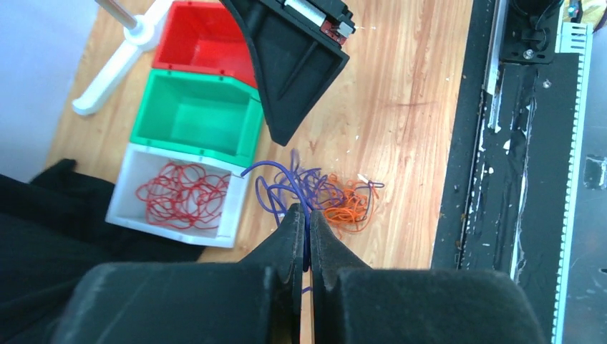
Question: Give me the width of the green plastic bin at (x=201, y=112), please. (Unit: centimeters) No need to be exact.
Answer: About 12 cm

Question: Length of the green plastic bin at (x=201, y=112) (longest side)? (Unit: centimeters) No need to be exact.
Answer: About 18 cm

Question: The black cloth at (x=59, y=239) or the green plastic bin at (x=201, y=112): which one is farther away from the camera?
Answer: The green plastic bin

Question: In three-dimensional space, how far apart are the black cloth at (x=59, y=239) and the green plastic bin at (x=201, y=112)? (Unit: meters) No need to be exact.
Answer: About 0.27 m

